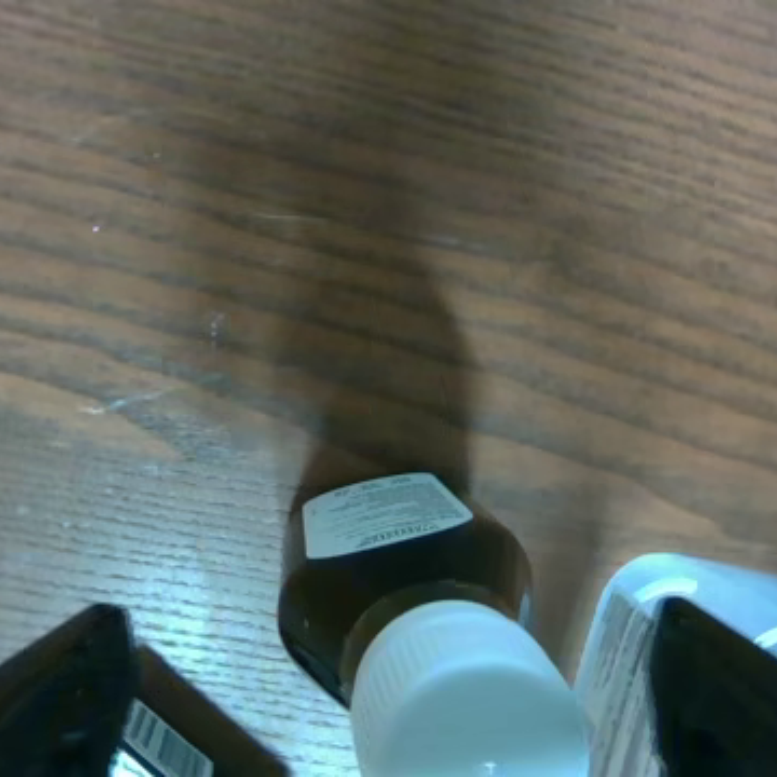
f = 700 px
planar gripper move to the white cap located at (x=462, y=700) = right by 1.2 centimetres, down by 0.0 centimetres
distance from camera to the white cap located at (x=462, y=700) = 8.6 centimetres
